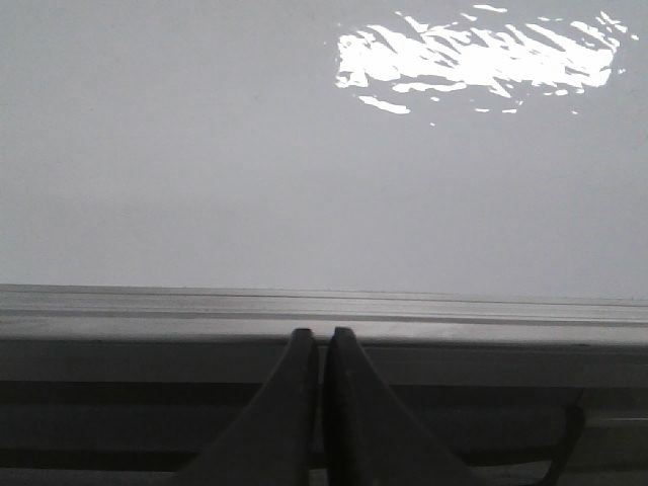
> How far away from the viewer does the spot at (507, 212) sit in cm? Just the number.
19.9
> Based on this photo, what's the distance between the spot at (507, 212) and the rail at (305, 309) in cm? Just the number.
8.9
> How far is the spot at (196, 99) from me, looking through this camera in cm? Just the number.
19.6
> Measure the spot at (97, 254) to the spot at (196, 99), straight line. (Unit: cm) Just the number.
6.9
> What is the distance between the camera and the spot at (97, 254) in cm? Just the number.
18.5
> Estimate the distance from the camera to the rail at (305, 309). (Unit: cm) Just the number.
18.4
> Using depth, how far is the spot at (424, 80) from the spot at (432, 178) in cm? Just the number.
4.1
